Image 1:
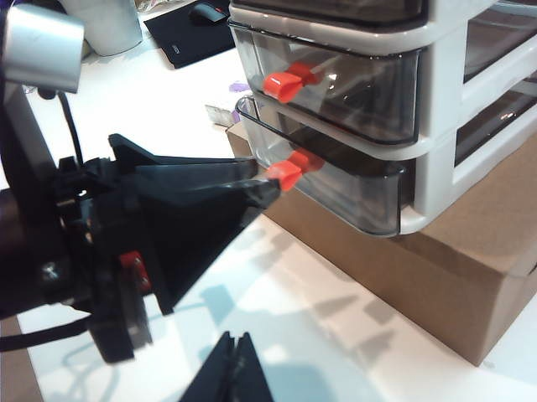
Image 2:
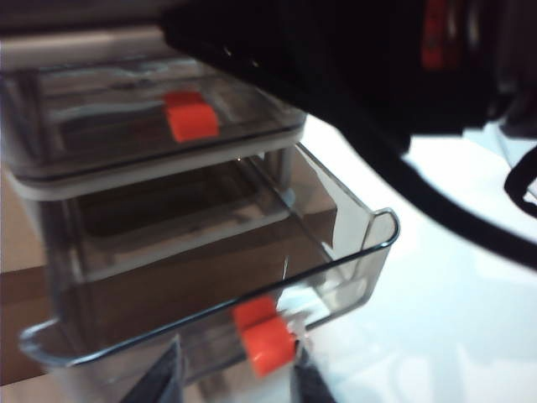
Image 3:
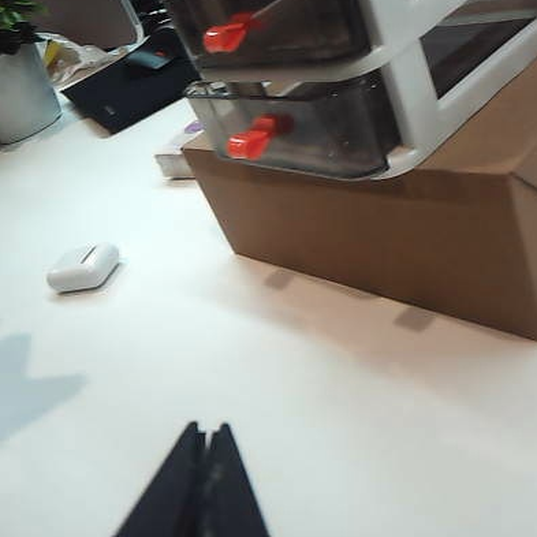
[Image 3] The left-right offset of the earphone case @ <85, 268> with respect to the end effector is 143 mm left.
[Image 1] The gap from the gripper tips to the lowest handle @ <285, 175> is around 131 mm.
